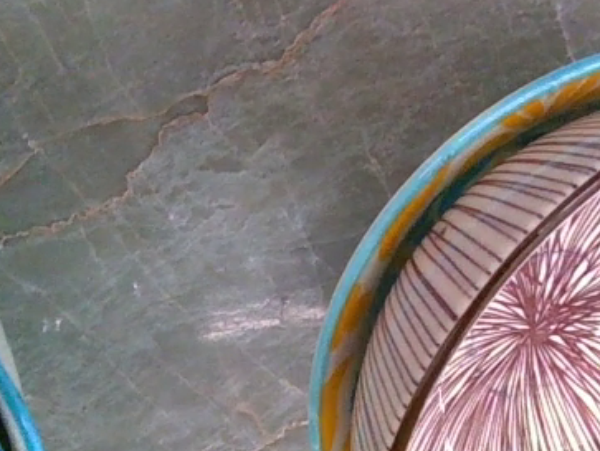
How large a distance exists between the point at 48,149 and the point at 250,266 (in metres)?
0.05

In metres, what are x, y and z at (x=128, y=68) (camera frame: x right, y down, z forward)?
(-0.034, -0.032, 0.139)

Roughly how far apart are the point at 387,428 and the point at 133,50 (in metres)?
0.09

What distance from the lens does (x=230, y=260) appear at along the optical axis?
6.12 inches

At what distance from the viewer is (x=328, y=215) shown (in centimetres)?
15.3

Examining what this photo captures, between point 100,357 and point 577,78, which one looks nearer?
point 577,78

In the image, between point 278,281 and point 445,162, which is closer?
point 445,162

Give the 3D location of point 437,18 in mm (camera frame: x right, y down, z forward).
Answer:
(29, -44, 138)

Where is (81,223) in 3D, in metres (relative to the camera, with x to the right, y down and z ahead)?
(-0.048, 0.000, 0.151)

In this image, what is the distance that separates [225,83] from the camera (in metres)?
0.14

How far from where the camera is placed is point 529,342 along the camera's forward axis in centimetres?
13.4

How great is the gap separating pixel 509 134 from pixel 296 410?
10.1cm

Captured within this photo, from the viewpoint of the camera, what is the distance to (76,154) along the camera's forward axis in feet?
0.47

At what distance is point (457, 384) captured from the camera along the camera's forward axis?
0.13 meters

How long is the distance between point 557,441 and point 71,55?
0.13 meters

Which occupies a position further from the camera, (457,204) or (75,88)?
(75,88)

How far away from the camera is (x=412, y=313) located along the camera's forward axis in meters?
0.09

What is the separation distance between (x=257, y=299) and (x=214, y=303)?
0.034ft

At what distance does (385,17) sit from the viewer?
13.7 centimetres

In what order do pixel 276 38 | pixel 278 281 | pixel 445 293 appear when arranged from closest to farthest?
pixel 445 293, pixel 276 38, pixel 278 281

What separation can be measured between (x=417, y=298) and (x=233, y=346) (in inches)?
3.23

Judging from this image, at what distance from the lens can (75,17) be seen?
13.5 centimetres

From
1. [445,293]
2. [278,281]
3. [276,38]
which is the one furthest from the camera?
[278,281]
